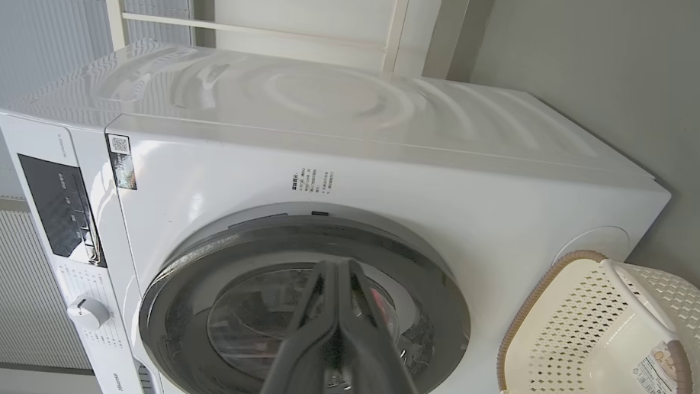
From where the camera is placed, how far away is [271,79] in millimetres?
652

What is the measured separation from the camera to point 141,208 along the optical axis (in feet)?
1.41

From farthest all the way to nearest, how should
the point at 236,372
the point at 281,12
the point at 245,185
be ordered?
the point at 281,12, the point at 236,372, the point at 245,185

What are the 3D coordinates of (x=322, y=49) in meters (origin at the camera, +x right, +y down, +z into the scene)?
(-0.094, -0.477, 1.269)

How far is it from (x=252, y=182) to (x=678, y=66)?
58.7 centimetres

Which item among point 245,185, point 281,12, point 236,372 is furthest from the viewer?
point 281,12

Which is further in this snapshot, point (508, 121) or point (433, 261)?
point (508, 121)

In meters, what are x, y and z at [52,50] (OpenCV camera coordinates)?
(-0.925, -0.460, 1.134)

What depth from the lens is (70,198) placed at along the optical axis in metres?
0.44

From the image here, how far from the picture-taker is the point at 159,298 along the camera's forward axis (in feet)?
1.46

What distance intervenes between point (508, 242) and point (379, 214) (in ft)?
0.56

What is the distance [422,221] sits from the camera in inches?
18.09

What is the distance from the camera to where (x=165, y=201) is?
0.42m

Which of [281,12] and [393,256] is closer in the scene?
[393,256]

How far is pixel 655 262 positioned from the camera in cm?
51.5

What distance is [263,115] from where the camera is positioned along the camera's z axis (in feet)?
1.67

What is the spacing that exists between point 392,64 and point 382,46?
6.6cm

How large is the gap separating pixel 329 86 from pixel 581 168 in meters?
0.40

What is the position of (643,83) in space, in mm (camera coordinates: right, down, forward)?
(434, -167, 590)

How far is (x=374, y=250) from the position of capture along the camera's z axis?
44.0 cm

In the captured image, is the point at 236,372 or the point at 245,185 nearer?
the point at 245,185

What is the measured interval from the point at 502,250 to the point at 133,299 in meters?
0.50

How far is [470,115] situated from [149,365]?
26.02 inches
